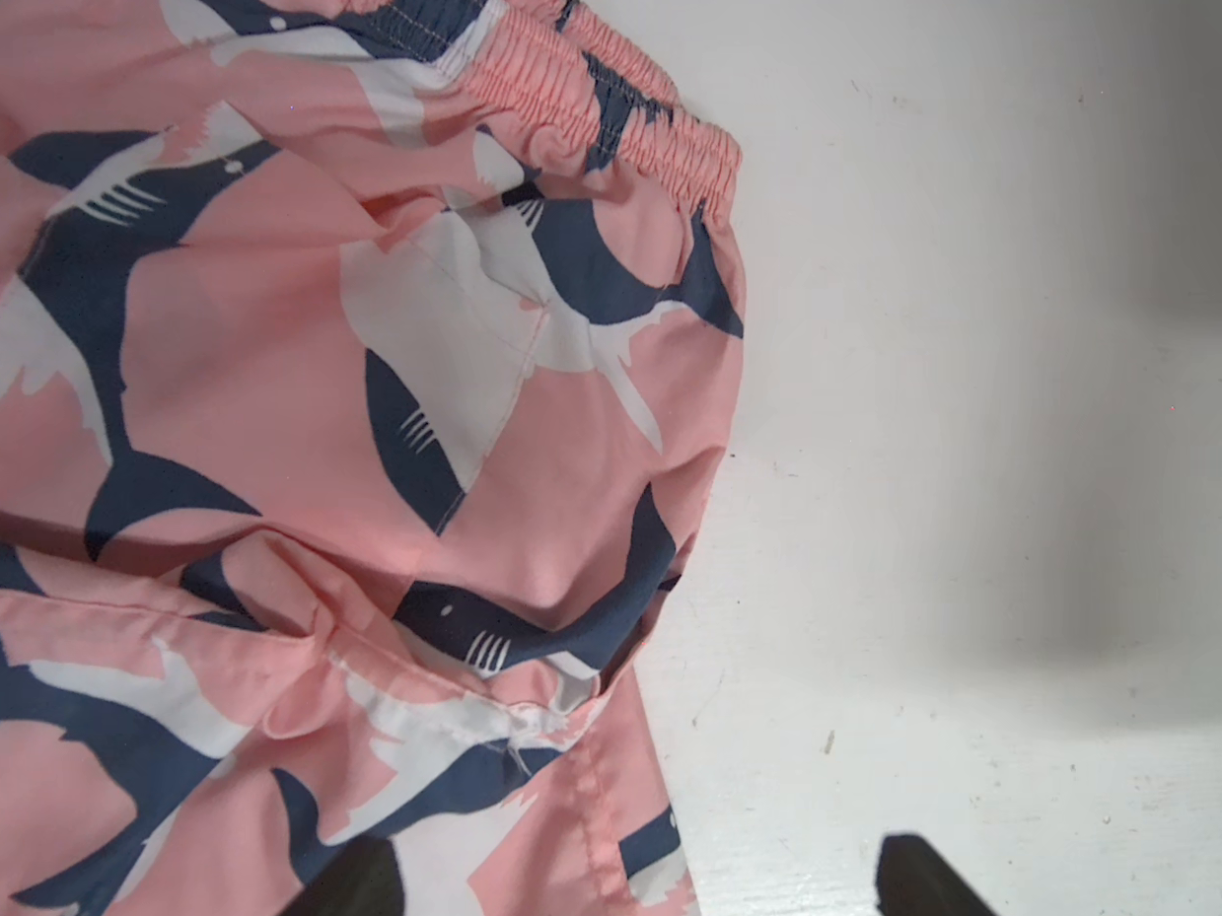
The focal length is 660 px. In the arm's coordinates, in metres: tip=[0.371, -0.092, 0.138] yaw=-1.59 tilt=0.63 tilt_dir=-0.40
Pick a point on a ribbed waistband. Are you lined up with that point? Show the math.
Ribbed waistband: at (551, 67)
Spot straight below the gripper: (553, 715)
Offset right in the image ≈ -0.004 m
Offset up in the image ≈ 0.175 m
Image right, in the arm's axes = (cos(yaw), sin(yaw)) = (cos(-1.59), sin(-1.59)) = (-0.019, -1.000)
Image up, in the arm's axes = (-sin(yaw), cos(yaw)) = (1.000, -0.019)
Move = offset right × image right + offset up × image up = -0.004 × (-0.019, -1.000) + 0.175 × (1.000, -0.019) = (0.175, 0.001) m
Target = tip + move = (0.371, -0.092) + (0.175, 0.001) = (0.546, -0.091) m
Length of the move = √(0.175² + 0.001²) = 0.175 m
Lined up (within 0.02 m)? 0.175 ≥ 0.02, so no
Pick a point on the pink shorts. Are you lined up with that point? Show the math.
Pink shorts: at (223, 355)
Spot straight below the gripper: (553, 715)
Offset right in the image ≈ -0.085 m
Offset up in the image ≈ 0.090 m
Image right, in the arm's axes = (cos(yaw), sin(yaw)) = (cos(-1.59), sin(-1.59)) = (-0.019, -1.000)
Image up, in the arm's axes = (-sin(yaw), cos(yaw)) = (1.000, -0.019)
Move = offset right × image right + offset up × image up = -0.085 × (-0.019, -1.000) + 0.090 × (1.000, -0.019) = (0.092, 0.083) m
Target = tip + move = (0.371, -0.092) + (0.092, 0.083) = (0.463, -0.009) m
Length of the move = √(0.092² + 0.083²) = 0.124 m
Lined up (within 0.02 m)? 0.124 ≥ 0.02, so no
